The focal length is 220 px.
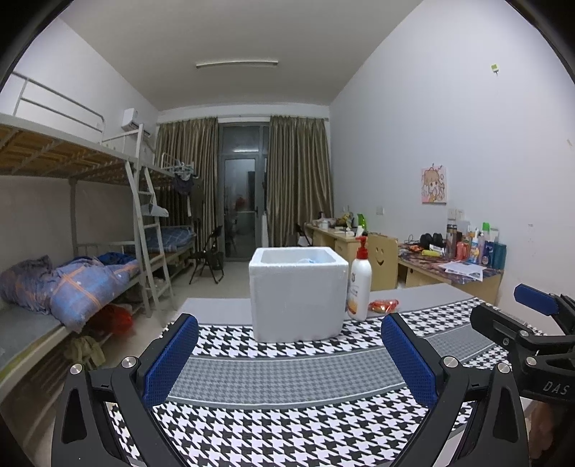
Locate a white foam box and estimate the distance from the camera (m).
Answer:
(298, 292), 0.387 m

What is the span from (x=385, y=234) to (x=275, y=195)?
2.17m

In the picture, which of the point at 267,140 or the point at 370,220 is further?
the point at 267,140

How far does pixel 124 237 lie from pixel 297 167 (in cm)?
314.5

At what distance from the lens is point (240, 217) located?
4.01 meters

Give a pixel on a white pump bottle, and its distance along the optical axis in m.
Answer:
(358, 283), 0.478 m

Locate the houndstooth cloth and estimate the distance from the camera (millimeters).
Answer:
(283, 424), 217 millimeters

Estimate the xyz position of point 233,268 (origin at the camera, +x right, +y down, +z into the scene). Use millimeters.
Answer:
(-949, 303, 3673)

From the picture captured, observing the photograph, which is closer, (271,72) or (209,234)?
(271,72)

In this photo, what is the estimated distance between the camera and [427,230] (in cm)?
159.7

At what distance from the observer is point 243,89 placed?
3028 millimetres

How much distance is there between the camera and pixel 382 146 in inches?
85.08

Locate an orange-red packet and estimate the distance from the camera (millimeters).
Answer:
[383, 305], 522 millimeters

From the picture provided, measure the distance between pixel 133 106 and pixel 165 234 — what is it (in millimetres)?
2288

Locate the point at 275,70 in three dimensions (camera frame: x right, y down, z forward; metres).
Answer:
(-0.198, -2.694, 2.507)

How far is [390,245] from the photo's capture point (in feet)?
4.01

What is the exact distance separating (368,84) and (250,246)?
11.087 feet

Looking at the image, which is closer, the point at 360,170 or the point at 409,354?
the point at 409,354

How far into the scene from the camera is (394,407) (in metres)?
0.22

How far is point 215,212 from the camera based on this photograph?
3.81 metres

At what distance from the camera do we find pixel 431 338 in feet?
1.25
